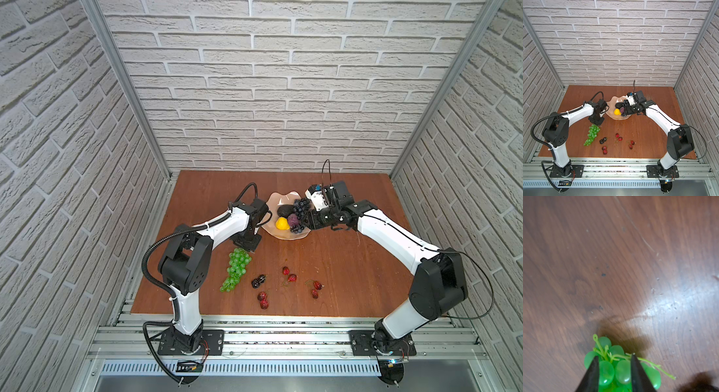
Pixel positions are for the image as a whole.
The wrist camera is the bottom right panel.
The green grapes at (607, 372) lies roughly 1.4 cm from the fingertips.
